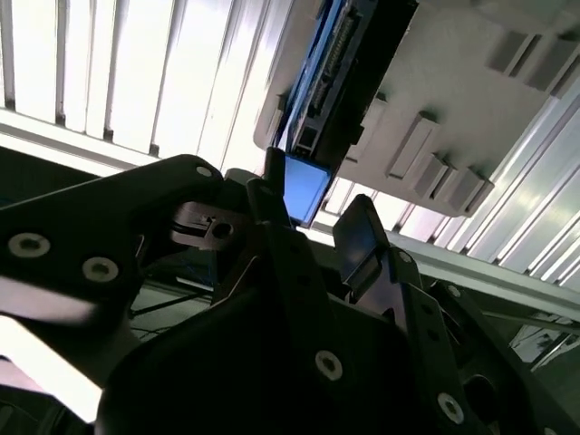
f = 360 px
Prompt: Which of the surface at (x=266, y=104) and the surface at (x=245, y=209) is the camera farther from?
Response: Looks like the surface at (x=266, y=104).

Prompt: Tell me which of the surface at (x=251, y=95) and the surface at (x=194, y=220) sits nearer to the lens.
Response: The surface at (x=194, y=220) is nearer the lens.

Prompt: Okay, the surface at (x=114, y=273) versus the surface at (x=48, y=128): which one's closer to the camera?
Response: the surface at (x=114, y=273)

